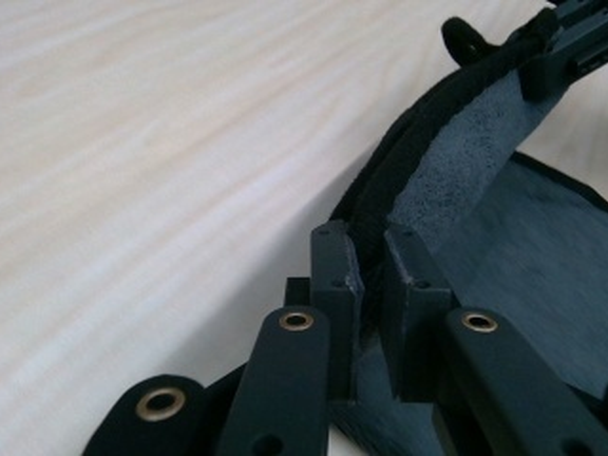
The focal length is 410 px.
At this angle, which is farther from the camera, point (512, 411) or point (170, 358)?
point (170, 358)

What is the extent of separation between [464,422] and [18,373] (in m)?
0.150

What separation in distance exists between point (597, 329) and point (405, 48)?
0.229 meters

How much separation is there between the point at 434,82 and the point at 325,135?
0.348 ft

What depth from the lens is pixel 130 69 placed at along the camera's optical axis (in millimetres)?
247

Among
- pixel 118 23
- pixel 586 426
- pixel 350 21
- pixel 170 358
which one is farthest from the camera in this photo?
pixel 350 21

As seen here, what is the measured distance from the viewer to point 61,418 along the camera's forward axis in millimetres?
140

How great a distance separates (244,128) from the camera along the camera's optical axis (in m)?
0.232

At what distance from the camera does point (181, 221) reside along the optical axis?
0.191m

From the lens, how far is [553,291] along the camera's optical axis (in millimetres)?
192

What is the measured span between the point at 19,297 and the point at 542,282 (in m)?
0.227

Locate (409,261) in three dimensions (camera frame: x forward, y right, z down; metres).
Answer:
(0.085, 0.022, 0.007)

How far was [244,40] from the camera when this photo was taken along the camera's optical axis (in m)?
0.282

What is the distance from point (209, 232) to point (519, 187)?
175 mm

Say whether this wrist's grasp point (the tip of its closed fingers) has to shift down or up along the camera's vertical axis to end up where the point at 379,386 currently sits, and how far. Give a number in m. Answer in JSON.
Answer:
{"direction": "down", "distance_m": 0.052}

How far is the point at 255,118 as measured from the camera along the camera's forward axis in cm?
23.8

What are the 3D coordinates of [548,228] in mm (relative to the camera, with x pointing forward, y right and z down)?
(216, 132, 0)

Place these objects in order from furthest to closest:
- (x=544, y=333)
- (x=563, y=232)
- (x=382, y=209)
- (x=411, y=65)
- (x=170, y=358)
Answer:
(x=411, y=65)
(x=563, y=232)
(x=544, y=333)
(x=170, y=358)
(x=382, y=209)

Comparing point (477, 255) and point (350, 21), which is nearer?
point (477, 255)

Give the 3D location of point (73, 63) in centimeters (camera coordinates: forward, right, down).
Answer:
(24.3, -13.2, -9.5)

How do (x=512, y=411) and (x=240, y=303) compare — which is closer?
(x=512, y=411)

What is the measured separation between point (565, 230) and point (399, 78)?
0.478 feet

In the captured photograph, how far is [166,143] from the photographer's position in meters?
0.217

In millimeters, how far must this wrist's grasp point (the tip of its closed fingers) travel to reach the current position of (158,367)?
91

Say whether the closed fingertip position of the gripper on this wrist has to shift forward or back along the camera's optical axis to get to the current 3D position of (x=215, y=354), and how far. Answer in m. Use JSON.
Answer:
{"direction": "forward", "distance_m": 0.046}

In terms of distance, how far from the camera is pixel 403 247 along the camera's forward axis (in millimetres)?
91

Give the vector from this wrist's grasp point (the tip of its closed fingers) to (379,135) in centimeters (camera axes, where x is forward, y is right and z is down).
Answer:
(13.2, 3.0, -6.3)
